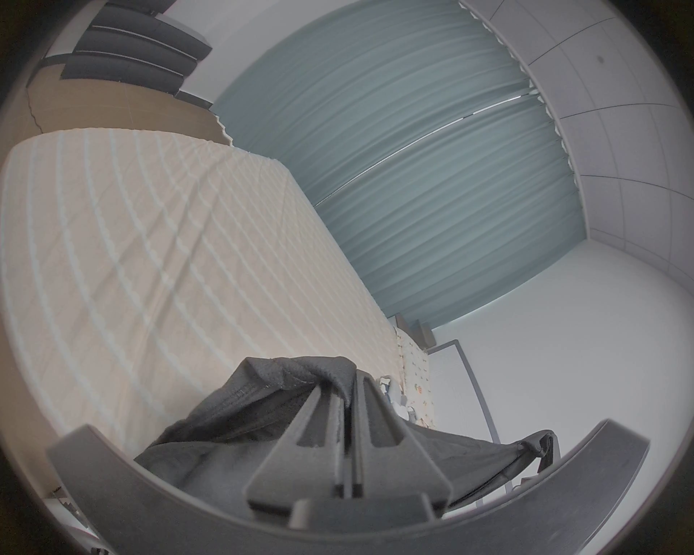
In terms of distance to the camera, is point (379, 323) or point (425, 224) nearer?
point (379, 323)

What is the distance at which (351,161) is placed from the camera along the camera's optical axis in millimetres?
1401

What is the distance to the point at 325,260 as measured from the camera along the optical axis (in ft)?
3.331

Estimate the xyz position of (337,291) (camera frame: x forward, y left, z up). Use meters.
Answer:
(0.965, 0.045, -0.073)

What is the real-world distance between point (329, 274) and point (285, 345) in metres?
0.531

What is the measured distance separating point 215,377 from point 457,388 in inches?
60.07

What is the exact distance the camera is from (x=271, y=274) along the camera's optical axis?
577 millimetres

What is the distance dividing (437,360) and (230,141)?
2856 millimetres

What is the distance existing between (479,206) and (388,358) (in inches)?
57.60

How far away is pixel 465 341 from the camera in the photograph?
4.899 feet

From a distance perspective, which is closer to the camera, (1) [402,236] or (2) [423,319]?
(1) [402,236]

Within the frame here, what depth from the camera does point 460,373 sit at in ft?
4.069

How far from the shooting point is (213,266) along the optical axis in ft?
1.294

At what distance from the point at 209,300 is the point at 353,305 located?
0.782 m

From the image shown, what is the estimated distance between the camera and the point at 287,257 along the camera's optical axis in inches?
27.59

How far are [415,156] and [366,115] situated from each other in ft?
1.707

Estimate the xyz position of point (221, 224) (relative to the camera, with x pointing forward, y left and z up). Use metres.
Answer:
(0.469, 0.361, 0.152)

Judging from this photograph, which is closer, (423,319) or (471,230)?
(471,230)

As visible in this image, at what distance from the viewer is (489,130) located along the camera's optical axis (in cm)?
108.4

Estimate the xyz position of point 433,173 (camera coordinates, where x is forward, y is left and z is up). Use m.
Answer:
(1.339, -0.713, 0.849)

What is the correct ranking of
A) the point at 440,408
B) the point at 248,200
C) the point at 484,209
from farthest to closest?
the point at 484,209, the point at 440,408, the point at 248,200

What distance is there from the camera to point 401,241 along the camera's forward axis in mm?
1605

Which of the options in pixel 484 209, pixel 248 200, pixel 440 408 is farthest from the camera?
pixel 484 209
